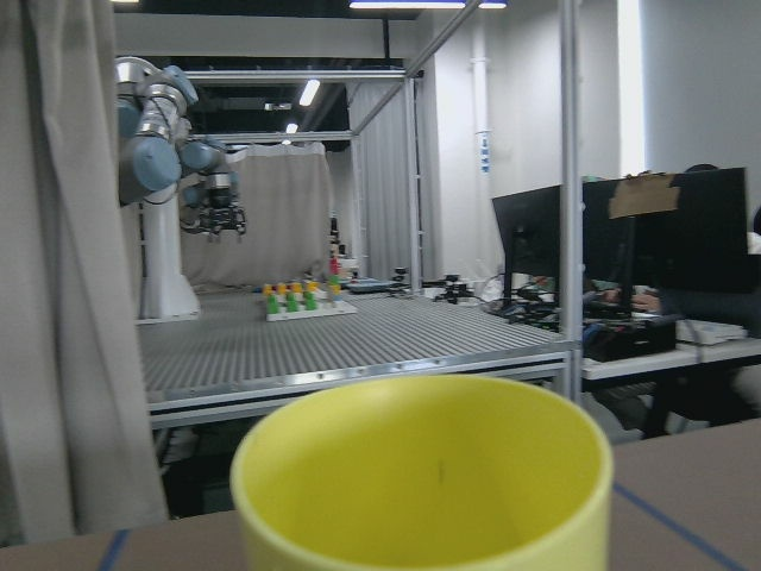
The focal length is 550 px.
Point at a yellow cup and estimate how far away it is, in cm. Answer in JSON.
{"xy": [464, 472], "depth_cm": 13.2}
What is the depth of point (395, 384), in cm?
14.0
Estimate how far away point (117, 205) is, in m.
0.932
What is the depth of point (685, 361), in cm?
128.0
